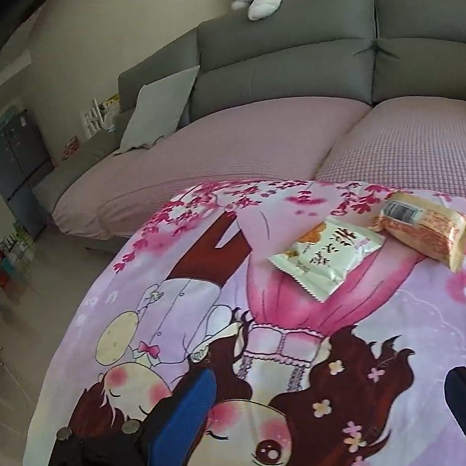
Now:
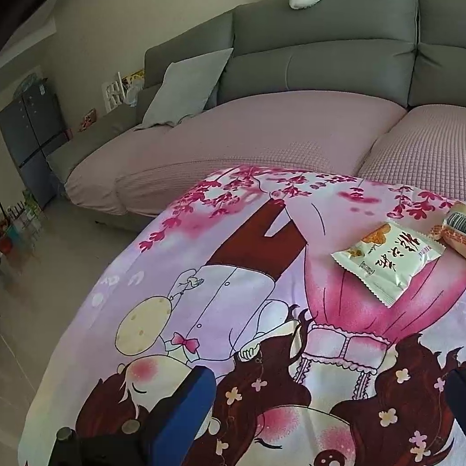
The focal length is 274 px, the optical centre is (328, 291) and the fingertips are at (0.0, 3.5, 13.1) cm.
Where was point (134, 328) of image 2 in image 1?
[109, 341]
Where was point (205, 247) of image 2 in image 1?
[166, 263]
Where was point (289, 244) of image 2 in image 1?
[236, 252]
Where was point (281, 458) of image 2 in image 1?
[228, 448]
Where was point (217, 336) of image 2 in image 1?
[173, 342]
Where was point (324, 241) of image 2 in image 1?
[267, 246]
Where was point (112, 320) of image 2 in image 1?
[92, 336]
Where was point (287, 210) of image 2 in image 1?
[238, 221]
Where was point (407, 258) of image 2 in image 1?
[342, 252]
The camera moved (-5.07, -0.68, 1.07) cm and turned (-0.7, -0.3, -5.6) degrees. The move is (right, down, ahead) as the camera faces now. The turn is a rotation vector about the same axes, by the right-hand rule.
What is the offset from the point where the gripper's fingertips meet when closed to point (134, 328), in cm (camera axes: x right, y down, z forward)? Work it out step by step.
Same point in image 1: (109, 341)
Lens distortion: too large to triangulate
Depth: about 20.4 cm
Right of the camera: about -17.9 cm
Down from the camera: about 3.4 cm
Offset = (right, down, depth) - fingertips = (-17.9, 3.4, 20.4) - (0.0, 3.5, 13.1) = (-17.9, -0.1, 7.3) cm
Would closing now pinch that exact spot? no
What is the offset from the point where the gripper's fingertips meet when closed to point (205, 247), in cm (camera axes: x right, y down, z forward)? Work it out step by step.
Same point in image 1: (166, 263)
Lens distortion: too large to triangulate
Depth: about 26.0 cm
Right of the camera: about -12.7 cm
Down from the camera: about -4.6 cm
Offset = (right, down, depth) - fingertips = (-12.7, -4.6, 26.0) - (0.0, 3.5, 13.1) = (-12.7, -8.1, 12.9) cm
Would closing now pinch that exact spot? no
